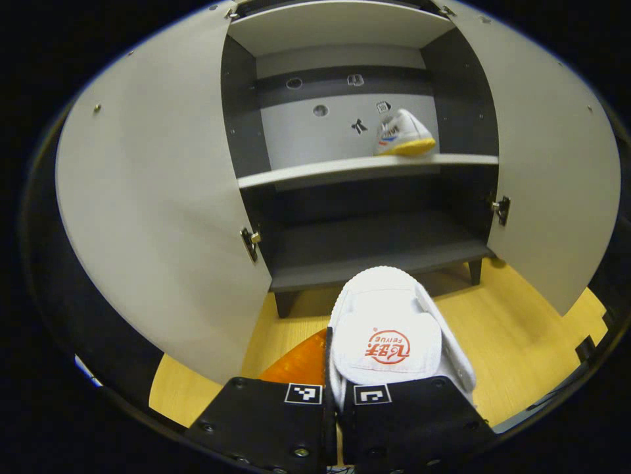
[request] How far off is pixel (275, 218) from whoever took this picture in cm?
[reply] 50.8
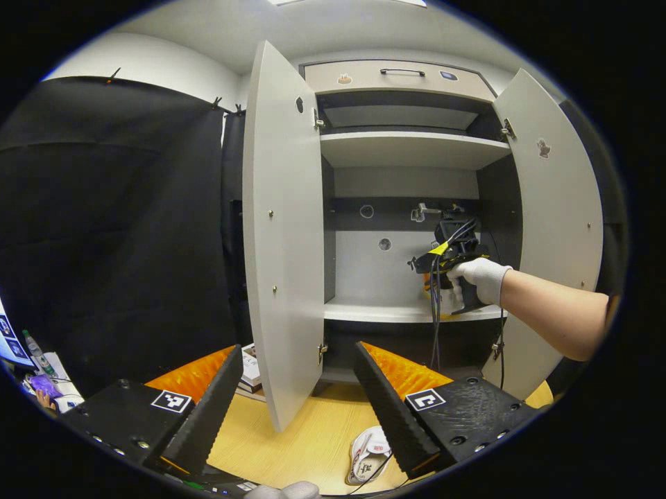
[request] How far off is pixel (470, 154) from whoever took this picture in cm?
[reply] 44.8
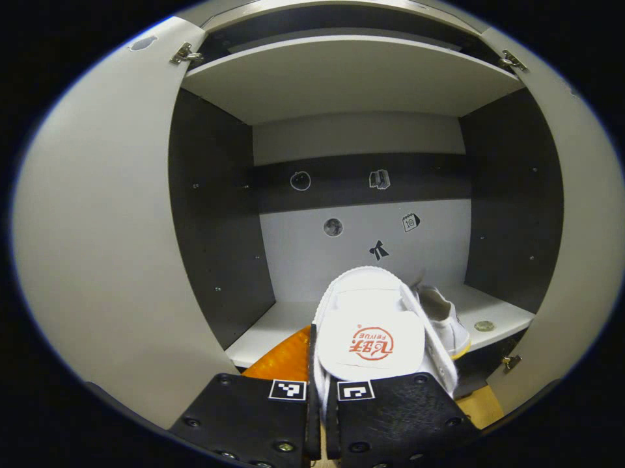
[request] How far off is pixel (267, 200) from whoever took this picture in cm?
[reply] 42.8
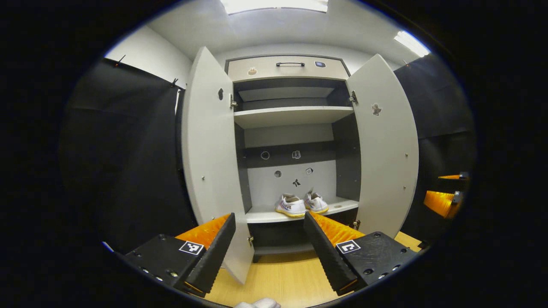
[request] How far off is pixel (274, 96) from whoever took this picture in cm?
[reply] 64.4
